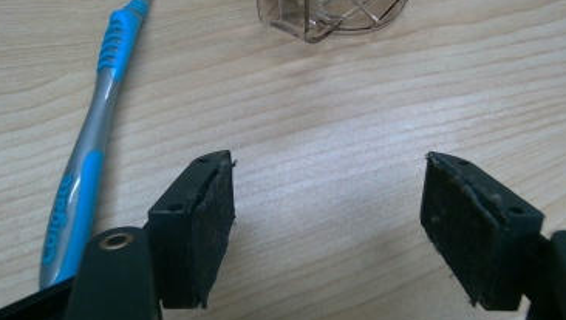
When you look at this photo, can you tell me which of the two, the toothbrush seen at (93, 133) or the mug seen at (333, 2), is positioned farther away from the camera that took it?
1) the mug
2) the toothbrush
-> 1)
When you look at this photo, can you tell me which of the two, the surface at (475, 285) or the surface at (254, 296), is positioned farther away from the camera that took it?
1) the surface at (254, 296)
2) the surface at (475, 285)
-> 1)
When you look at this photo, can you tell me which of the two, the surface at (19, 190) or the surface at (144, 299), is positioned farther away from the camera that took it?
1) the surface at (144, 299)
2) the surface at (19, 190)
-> 2)
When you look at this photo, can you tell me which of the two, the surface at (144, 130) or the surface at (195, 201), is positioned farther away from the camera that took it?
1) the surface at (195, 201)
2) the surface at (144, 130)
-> 2)
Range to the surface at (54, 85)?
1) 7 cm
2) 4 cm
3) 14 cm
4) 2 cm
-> 3)
